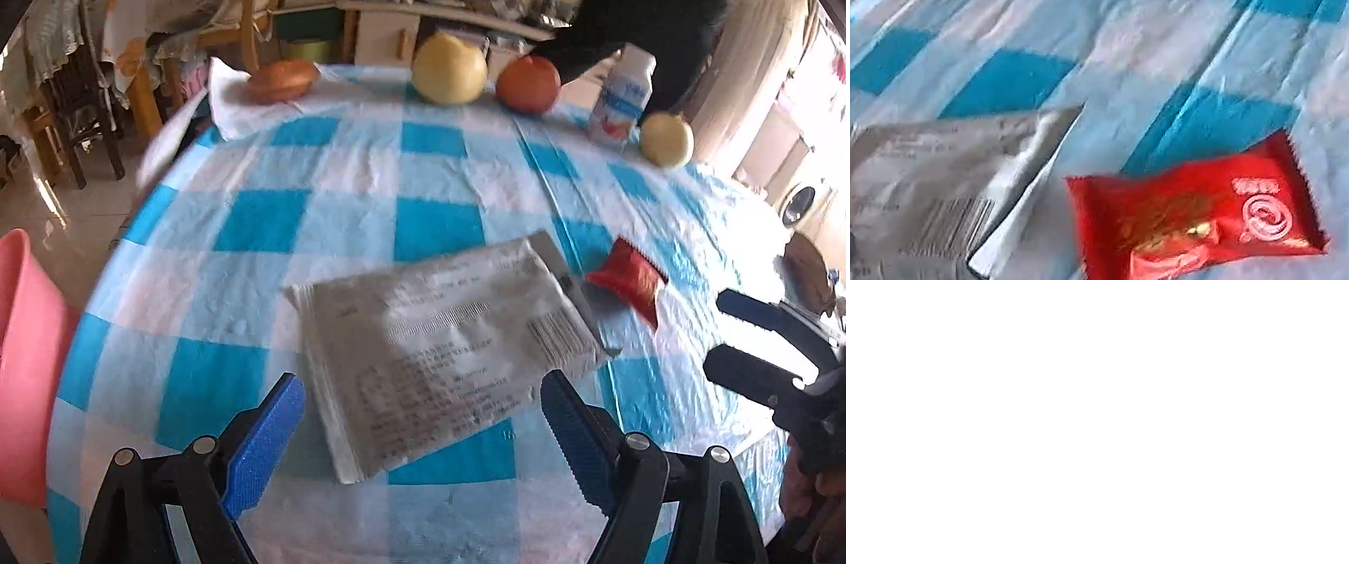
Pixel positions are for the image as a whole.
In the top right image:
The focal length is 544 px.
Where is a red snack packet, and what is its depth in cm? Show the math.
Pixel: (1194, 216)
Edge pixels: (1078, 242), (1309, 190)
Apparent span = sqrt((1309 - 1078)^2 + (242 - 190)^2) = 237 px
Physical span ≈ 7.5 cm
Depth = focal length * physical span / apparent span = 544 * 7.5 / 237 = 17.2 cm
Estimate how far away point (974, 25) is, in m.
0.31
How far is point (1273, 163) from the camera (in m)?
0.18
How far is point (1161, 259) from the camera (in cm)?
15.7
